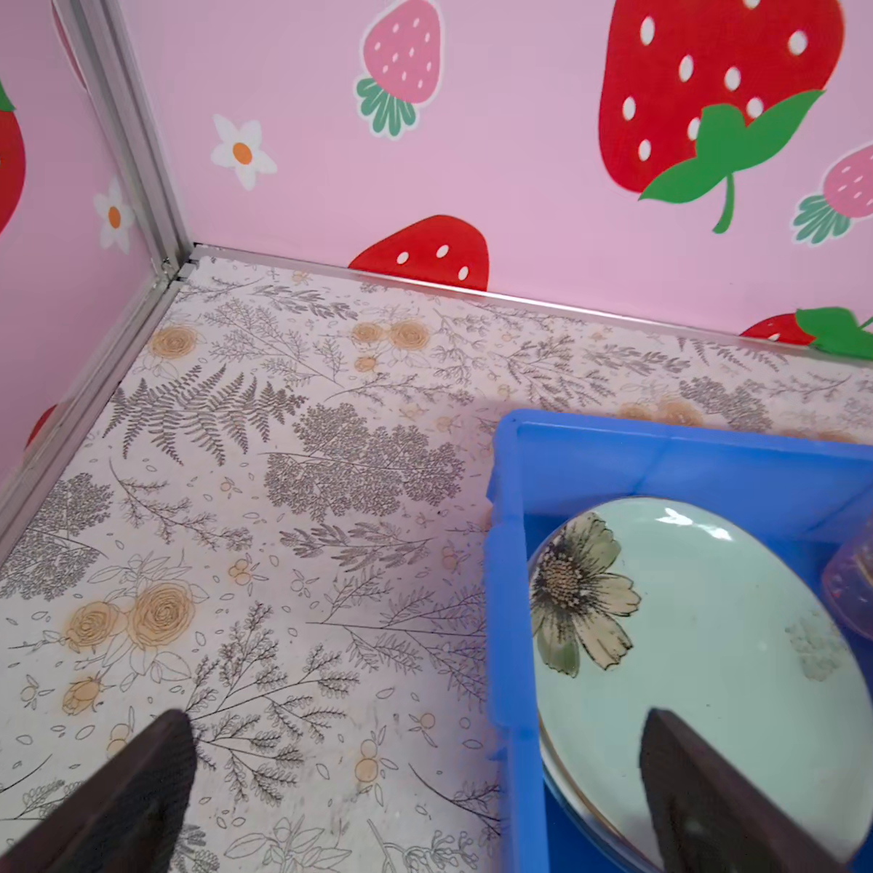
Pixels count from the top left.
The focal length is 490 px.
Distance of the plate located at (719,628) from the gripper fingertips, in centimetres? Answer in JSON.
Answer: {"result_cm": 28.9}
